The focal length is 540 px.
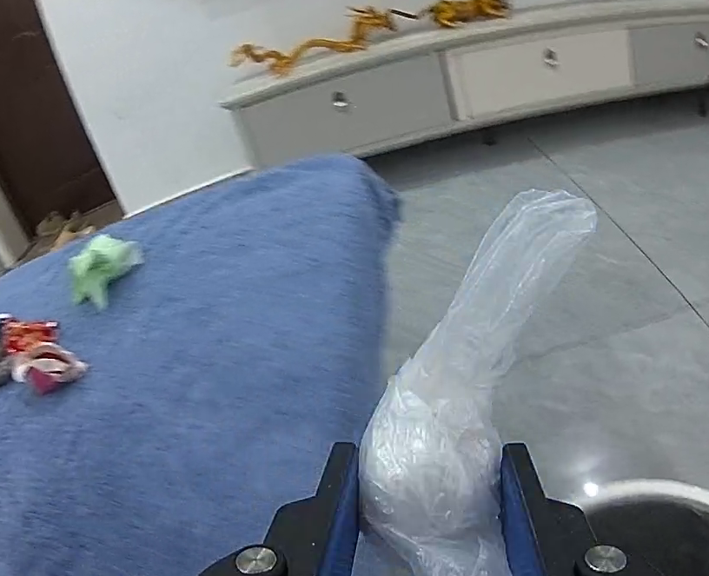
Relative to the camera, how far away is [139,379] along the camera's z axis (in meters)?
0.338

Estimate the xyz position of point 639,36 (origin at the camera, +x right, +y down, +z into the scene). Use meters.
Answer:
(0.854, -0.808, 1.363)

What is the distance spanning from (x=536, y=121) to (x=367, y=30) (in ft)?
2.185

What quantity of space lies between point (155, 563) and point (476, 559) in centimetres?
18.0

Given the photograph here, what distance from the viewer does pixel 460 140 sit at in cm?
174.7

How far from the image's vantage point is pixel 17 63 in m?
2.080

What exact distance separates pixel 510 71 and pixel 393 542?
157.3 cm

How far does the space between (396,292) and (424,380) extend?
3.411ft

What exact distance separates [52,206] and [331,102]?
184.9 centimetres

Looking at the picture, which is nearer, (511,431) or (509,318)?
(509,318)

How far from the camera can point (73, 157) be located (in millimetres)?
2367

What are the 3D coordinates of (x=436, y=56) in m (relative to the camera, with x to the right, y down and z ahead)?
(0.216, -0.665, 1.414)

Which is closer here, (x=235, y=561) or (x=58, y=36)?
(x=235, y=561)

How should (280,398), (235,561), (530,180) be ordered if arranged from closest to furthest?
(235,561)
(280,398)
(530,180)

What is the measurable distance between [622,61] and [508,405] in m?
1.232

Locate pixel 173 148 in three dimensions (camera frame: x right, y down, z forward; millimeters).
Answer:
(-662, -505, 1815)

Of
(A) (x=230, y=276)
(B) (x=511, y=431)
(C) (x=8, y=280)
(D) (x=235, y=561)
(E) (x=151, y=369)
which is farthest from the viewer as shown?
(B) (x=511, y=431)

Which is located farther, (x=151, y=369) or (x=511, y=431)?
(x=511, y=431)

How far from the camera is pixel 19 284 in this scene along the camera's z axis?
0.599m

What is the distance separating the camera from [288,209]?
1.552ft

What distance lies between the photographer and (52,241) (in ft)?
7.512

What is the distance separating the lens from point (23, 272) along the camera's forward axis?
633 mm

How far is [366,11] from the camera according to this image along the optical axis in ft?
4.896
